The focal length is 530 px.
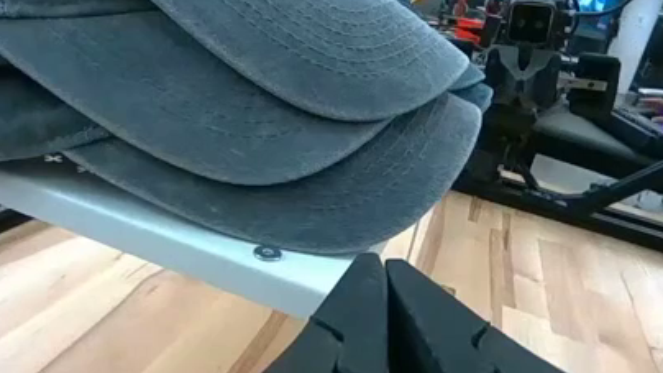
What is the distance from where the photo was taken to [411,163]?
19.4 cm

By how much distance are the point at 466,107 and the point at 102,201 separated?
14.3 cm

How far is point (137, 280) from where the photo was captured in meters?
0.42

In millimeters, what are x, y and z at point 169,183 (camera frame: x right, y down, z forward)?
(-57, -1, 190)

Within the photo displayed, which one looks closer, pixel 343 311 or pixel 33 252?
pixel 343 311

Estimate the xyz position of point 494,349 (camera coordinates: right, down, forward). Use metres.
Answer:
(0.021, 0.021, 0.067)

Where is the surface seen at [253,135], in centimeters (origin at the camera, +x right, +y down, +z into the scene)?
(-2.7, -1.8, 18.7)

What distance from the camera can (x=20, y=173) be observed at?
20.6 cm

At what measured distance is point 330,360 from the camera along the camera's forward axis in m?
0.07

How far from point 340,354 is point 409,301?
0.02m

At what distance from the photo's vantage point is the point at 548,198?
693 millimetres

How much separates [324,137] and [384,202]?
32mm

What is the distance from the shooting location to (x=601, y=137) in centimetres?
88.6

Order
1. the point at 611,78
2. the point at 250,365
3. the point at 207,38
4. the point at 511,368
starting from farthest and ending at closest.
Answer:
the point at 611,78 → the point at 250,365 → the point at 207,38 → the point at 511,368

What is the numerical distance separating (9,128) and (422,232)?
1.449 ft

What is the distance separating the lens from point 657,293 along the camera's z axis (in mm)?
557

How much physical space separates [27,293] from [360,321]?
39.1 centimetres

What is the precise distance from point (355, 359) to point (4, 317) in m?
0.38

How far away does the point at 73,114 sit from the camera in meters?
0.19

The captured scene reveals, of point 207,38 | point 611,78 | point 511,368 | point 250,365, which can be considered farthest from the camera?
point 611,78

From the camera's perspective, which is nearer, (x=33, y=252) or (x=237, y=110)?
(x=237, y=110)

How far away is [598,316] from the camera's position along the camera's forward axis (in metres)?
0.49

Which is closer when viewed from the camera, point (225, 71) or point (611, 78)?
point (225, 71)
